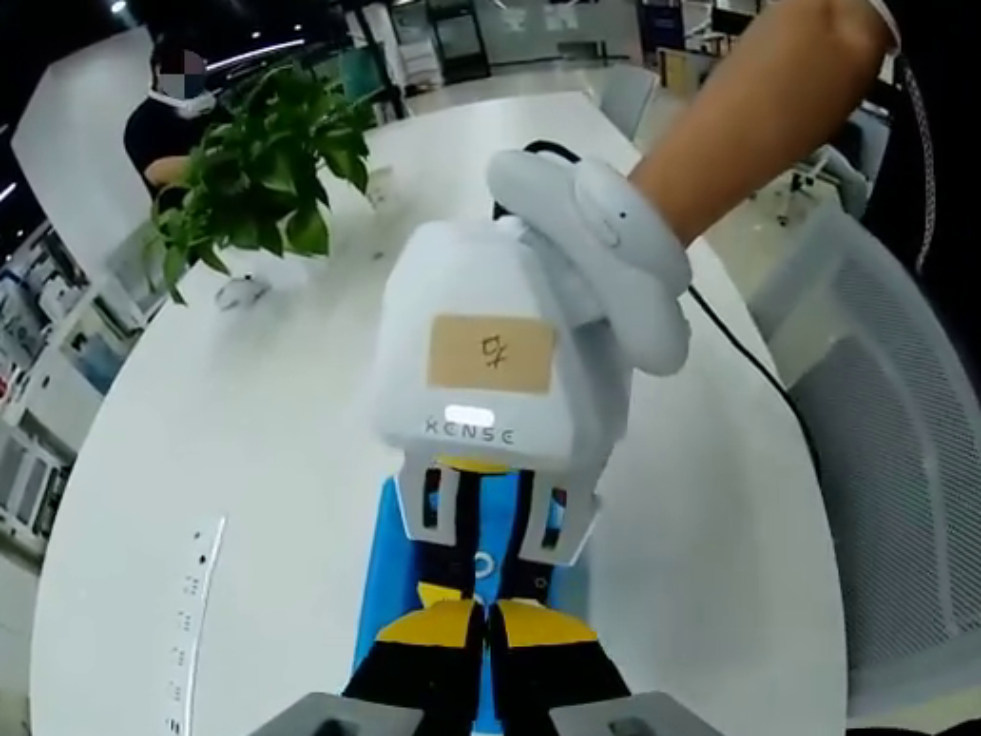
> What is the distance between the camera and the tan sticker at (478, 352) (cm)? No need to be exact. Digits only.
8
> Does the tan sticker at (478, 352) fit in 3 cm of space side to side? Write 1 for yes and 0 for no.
1
